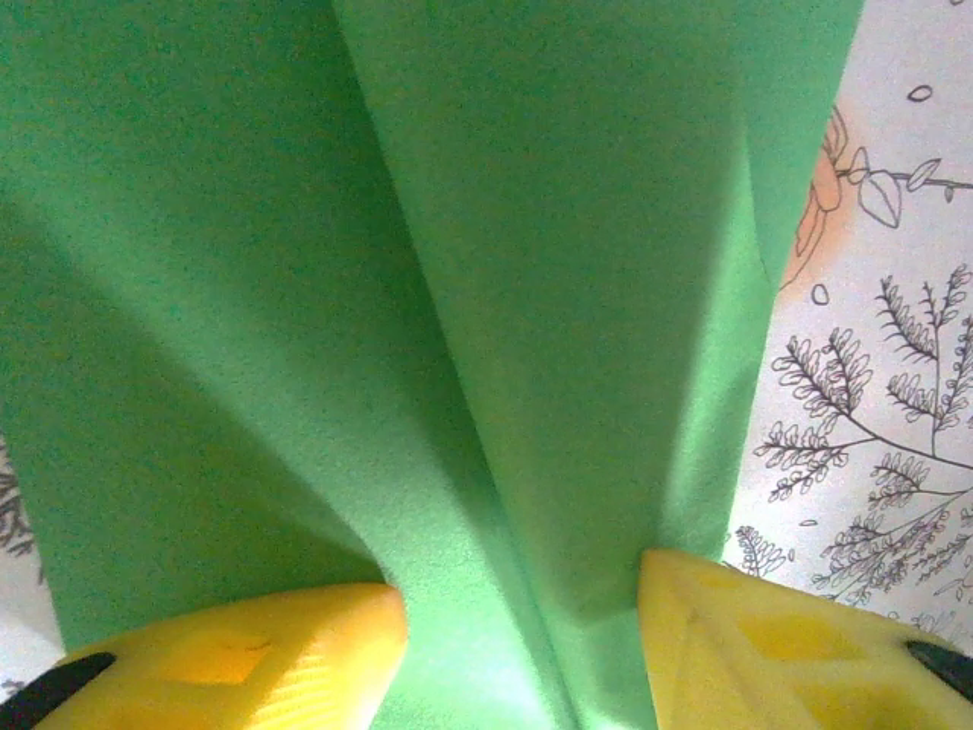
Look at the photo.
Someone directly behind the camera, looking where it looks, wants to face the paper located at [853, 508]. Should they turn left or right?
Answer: right
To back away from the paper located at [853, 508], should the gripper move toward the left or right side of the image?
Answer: left
